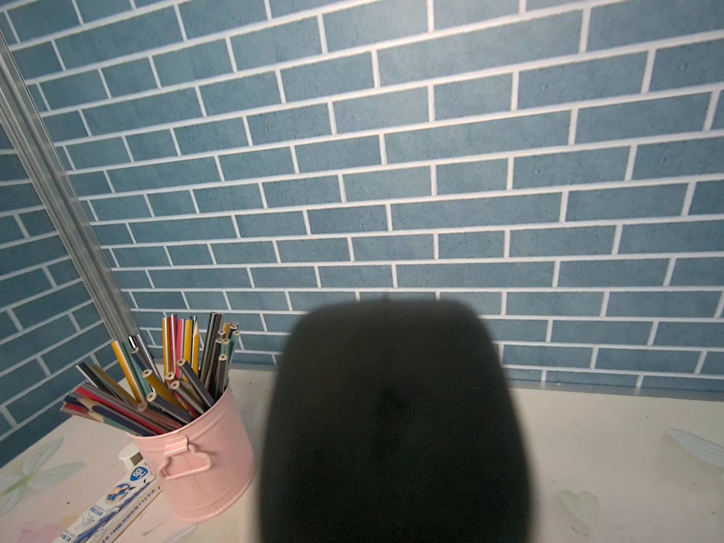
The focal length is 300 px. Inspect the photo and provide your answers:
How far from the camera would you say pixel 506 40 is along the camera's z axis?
325mm

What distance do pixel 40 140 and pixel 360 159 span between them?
539 millimetres

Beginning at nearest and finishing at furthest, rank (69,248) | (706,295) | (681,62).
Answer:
(681,62) → (706,295) → (69,248)

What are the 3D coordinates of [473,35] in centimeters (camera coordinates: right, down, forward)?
(12.3, -23.9, 33.2)

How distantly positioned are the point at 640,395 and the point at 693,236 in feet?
0.683

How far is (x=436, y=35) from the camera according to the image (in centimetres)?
34.1

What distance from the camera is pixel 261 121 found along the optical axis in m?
0.434

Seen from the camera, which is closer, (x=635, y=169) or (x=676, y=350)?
(x=635, y=169)

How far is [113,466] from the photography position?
0.417 meters

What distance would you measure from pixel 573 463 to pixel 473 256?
25.1 centimetres

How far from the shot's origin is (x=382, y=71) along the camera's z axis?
37.0cm

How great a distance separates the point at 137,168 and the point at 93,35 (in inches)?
6.45

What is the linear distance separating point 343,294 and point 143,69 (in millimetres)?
408

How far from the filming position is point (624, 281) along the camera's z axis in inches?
14.55

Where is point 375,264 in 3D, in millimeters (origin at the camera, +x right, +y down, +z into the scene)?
(23, -8, 460)

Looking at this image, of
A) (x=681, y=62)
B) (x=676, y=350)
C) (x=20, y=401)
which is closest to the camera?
(x=681, y=62)

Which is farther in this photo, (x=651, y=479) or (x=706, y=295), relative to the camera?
(x=706, y=295)

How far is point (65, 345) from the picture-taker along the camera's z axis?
22.68 inches

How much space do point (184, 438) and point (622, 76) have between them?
552 millimetres

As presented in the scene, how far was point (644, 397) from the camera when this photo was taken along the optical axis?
377mm

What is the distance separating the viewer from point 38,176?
54.7cm

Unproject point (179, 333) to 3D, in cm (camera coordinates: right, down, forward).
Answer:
(-20.8, 6.7, 36.5)
